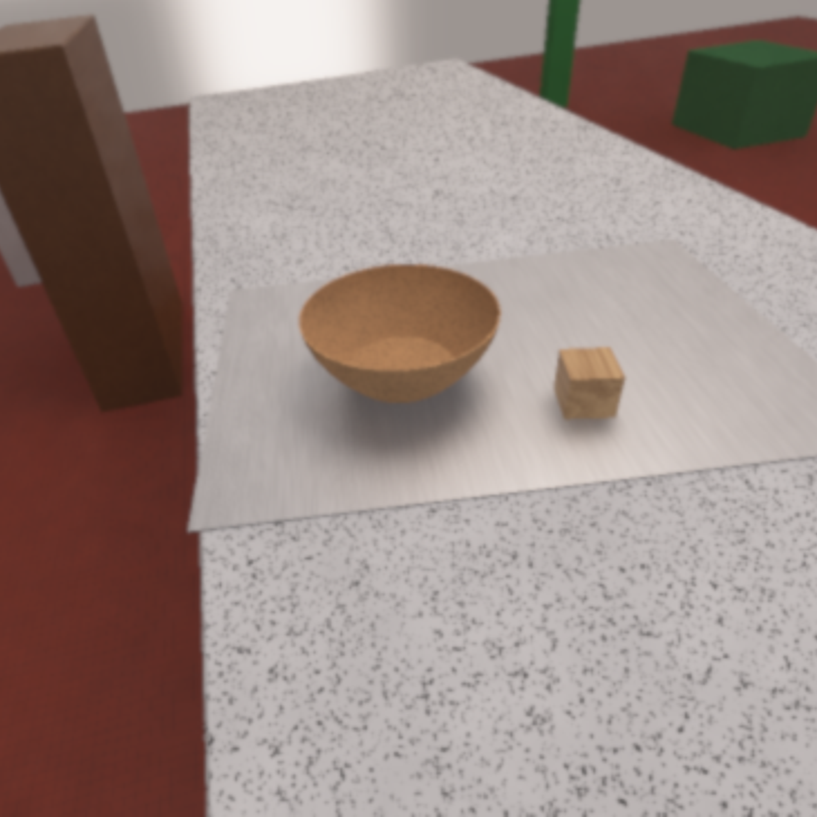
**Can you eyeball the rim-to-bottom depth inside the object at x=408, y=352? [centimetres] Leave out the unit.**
5

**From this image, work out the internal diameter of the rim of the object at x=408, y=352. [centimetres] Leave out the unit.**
14

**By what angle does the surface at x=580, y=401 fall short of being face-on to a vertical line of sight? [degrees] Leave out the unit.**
90

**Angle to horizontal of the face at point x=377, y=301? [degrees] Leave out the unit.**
59

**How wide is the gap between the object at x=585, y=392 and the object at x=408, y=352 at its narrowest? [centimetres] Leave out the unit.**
4

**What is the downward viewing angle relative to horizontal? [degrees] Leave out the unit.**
41

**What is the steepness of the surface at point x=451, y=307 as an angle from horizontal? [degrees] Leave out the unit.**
58

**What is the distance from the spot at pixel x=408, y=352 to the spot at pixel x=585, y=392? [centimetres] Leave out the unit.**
13

